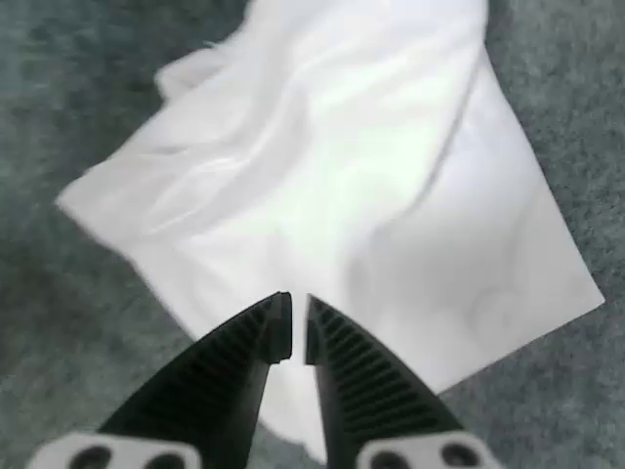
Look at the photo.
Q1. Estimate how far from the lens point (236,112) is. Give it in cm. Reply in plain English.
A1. Point (236,112) appears at a camera distance of 17 centimetres.

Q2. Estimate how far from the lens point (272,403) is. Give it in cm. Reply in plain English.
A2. Point (272,403) appears at a camera distance of 22 centimetres.

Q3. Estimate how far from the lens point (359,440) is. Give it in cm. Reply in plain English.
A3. Point (359,440) appears at a camera distance of 8 centimetres.

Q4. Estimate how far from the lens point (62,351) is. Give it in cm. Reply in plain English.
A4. Point (62,351) appears at a camera distance of 20 centimetres.

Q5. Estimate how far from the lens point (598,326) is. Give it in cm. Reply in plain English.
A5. Point (598,326) appears at a camera distance of 21 centimetres.

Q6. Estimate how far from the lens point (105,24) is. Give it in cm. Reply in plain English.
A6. Point (105,24) appears at a camera distance of 16 centimetres.

